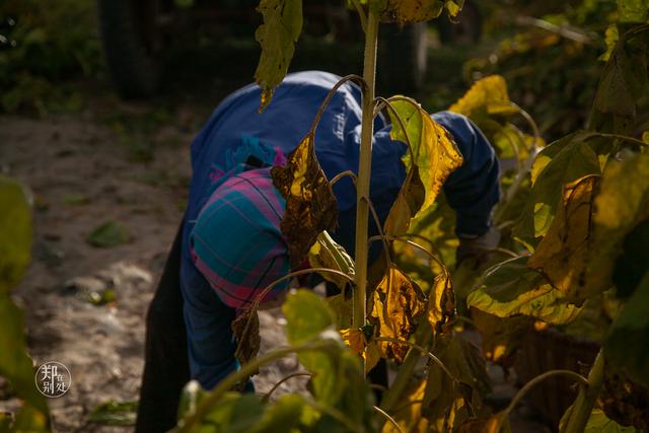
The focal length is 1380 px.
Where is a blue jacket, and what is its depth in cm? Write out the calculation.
Pixel: (336, 156)
Edge pixels: (184, 250), (454, 114)
Apparent size = √((454 − 184)² + (250 − 114)²) = 302 px
Real size ≈ 89.4 cm
Distance = focal length × real size / apparent size = 1380 × 89.4 / 302 = 408.5 cm
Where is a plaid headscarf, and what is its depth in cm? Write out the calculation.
Pixel: (241, 238)
Edge pixels: (238, 307), (245, 171)
Apparent size = √((245 − 238)² + (307 − 171)²) = 136 px
Real size ≈ 35.5 cm
Distance = focal length × real size / apparent size = 1380 × 35.5 / 136 = 360.2 cm
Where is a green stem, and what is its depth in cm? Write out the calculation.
Pixel: (365, 171)
Edge pixels: (359, 327), (371, 13)
Apparent size = √((371 − 359)² + (327 − 13)²) = 314 px
Real size ≈ 64.2 cm
Distance = focal length × real size / apparent size = 1380 × 64.2 / 314 = 282.2 cm
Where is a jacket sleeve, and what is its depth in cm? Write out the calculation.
Pixel: (471, 176)
Edge pixels: (463, 116), (479, 235)
Apparent size = √((479 − 463)² + (235 − 116)²) = 120 px
Real size ≈ 35.3 cm
Distance = focal length × real size / apparent size = 1380 × 35.3 / 120 = 405.9 cm
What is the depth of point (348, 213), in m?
3.873
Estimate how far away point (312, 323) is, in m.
2.352
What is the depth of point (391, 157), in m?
3.825
